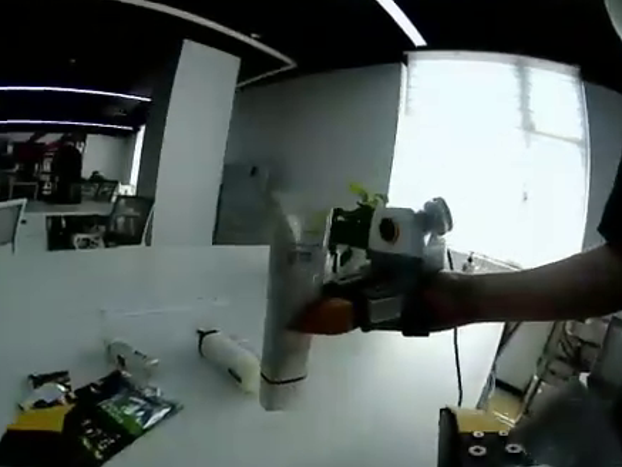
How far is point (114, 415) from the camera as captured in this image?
0.777 ft

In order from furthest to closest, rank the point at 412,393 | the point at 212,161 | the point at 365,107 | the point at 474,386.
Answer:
1. the point at 212,161
2. the point at 365,107
3. the point at 474,386
4. the point at 412,393

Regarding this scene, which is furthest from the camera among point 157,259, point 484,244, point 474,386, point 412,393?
point 484,244

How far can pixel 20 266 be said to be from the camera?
56.2cm

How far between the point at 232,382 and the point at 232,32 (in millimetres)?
3196

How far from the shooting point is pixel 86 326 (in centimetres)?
40.2

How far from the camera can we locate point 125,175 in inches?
190.83

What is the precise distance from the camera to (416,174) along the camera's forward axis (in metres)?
2.54

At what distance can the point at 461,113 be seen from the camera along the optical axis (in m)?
2.25

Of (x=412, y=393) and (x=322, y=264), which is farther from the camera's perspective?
(x=412, y=393)

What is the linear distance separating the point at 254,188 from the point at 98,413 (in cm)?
348.2

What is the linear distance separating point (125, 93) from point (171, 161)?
2.80 metres

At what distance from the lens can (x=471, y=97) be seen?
216.9 cm

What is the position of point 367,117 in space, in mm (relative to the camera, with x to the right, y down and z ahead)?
(595, -1165, 2830)

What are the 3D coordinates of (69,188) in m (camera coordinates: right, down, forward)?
(-2.860, -0.670, 2.745)

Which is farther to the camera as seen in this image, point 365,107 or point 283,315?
point 365,107

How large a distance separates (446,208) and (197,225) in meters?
3.07

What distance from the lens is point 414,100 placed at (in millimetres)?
2537

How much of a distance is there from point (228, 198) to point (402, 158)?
219.6cm

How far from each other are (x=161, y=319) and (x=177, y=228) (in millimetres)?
2612

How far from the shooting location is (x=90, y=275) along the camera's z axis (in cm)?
63.7

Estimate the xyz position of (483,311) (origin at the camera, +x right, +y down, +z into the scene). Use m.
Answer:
(0.197, 0.077, 0.289)

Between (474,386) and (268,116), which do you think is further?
(268,116)
